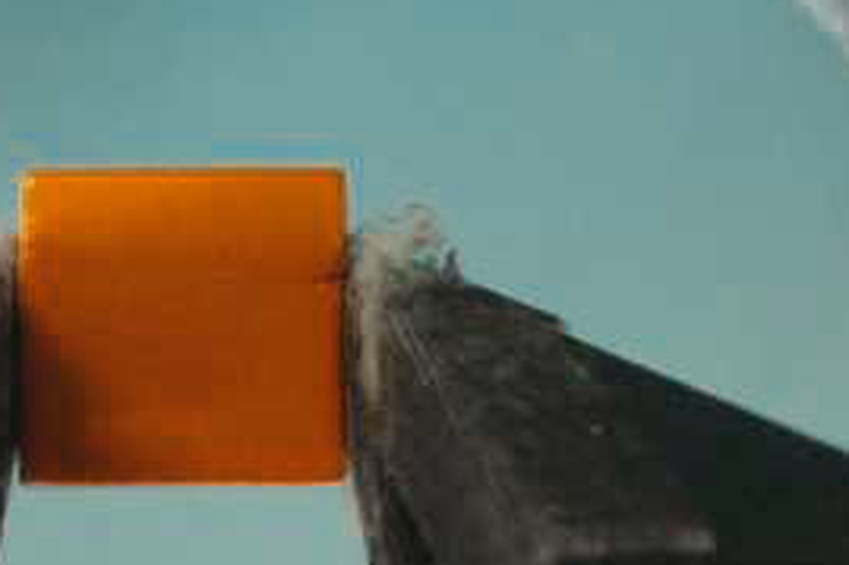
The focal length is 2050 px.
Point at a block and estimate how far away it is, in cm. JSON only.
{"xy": [181, 291], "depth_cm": 13.9}
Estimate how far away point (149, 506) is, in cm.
28.7
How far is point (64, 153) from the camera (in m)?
0.290
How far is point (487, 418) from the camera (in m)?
0.109
